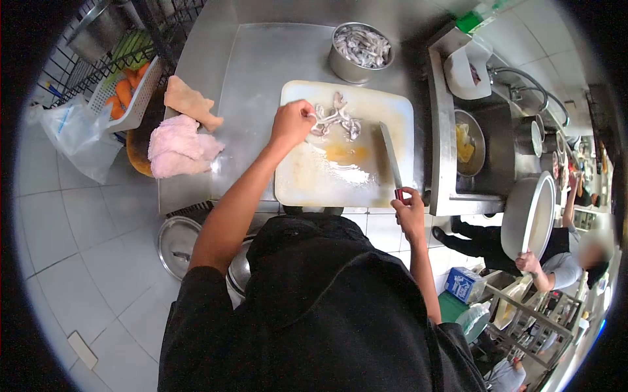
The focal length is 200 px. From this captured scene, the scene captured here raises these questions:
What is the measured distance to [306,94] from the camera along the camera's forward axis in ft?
1.592

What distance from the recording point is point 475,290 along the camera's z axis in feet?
4.128

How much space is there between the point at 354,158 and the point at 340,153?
0.042m

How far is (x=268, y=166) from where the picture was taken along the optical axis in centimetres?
33.3

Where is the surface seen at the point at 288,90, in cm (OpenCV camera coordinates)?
(-8.5, -29.2, 47.8)

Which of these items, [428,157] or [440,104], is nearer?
[440,104]

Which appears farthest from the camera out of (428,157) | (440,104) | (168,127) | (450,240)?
(450,240)

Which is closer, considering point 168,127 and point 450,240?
point 168,127

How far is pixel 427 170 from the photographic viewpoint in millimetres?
584

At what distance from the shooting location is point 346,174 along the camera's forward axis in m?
0.525

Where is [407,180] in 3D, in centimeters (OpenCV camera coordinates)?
(25.9, -5.6, 55.5)

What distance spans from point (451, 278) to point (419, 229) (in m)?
1.676

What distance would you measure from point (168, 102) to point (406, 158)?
60.5cm

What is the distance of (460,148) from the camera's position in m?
0.770

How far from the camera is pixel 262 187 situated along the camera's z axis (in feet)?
1.135

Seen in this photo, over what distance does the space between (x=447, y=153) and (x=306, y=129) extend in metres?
0.433

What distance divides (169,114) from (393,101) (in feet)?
1.865

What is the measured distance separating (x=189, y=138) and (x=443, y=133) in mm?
627

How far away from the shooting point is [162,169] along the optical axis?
0.248m

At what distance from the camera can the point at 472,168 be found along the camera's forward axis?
81.5 centimetres

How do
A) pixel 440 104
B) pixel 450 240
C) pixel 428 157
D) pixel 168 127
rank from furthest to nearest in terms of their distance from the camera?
pixel 450 240
pixel 428 157
pixel 440 104
pixel 168 127

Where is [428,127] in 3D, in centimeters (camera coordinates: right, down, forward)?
(36.9, -24.4, 57.8)

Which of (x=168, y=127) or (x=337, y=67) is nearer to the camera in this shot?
(x=168, y=127)
